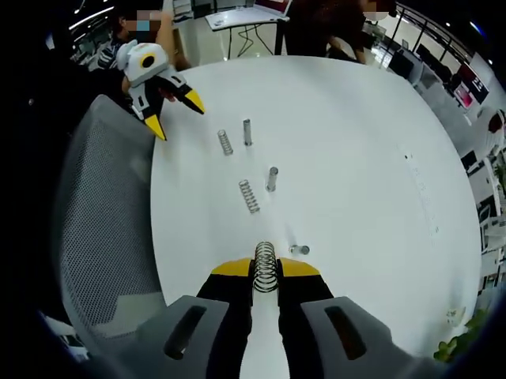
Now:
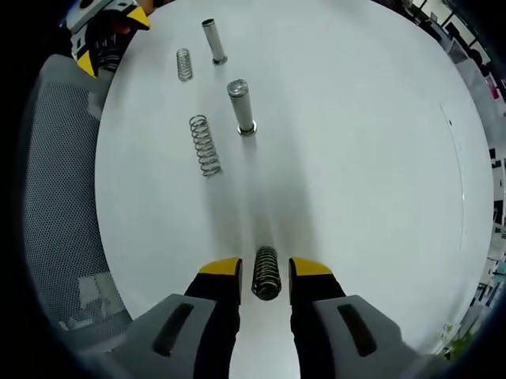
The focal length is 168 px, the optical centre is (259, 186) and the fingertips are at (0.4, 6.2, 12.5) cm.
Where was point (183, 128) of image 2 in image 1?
[231, 185]
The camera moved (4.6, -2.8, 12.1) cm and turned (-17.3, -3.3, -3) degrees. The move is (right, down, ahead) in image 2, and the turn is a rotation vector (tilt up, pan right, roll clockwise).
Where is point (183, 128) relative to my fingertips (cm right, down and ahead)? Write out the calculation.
Same point in image 1: (231, 185)
Lens distortion: too large to triangulate
Depth ≈ 13.9 cm
Right of the camera ≈ -7.1 cm
Down from the camera ≈ -5.5 cm
From the fingertips = (right, down, depth) − fingertips = (-7.1, -5.5, 13.9) − (0.4, 6.2, 12.5) = (-7.5, -11.7, 1.4) cm
Between the fingers? no
